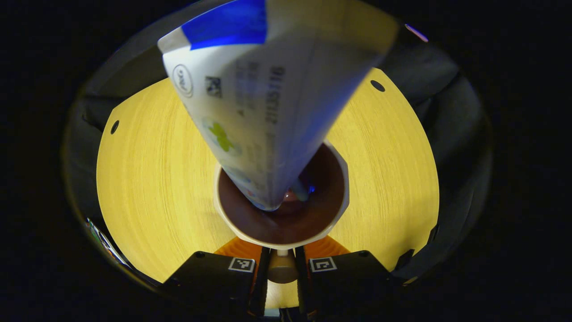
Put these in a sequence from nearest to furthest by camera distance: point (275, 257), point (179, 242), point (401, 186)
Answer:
1. point (275, 257)
2. point (179, 242)
3. point (401, 186)

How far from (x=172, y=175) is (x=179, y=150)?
0.056 m

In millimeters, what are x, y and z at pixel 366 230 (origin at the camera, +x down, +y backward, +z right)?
(145, -217, 158)

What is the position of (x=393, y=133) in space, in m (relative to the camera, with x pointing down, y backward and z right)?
(-0.082, -0.262, 0.260)

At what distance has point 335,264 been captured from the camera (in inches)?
2.08

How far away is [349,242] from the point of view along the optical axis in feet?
0.680

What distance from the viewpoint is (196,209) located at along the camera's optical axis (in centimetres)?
20.8

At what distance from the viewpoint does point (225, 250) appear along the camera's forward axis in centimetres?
7.2

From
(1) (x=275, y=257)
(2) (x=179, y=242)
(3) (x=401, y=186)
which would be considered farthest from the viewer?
(3) (x=401, y=186)

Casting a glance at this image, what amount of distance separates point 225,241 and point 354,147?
30.8 centimetres

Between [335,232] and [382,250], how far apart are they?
0.498 ft

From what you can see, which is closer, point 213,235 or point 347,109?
point 213,235

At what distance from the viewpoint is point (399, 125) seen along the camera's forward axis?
27.1 cm

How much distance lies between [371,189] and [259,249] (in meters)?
0.240

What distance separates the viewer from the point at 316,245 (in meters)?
0.080

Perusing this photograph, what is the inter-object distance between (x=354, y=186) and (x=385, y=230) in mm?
143

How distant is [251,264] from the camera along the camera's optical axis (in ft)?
0.183

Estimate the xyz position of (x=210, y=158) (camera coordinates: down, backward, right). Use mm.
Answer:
(-11, -225, -129)

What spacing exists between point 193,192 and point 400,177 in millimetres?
423

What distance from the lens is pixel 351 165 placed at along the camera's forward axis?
0.782ft

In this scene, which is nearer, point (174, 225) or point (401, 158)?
point (174, 225)

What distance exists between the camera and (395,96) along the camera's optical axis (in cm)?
29.4

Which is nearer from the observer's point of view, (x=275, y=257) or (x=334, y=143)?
(x=275, y=257)
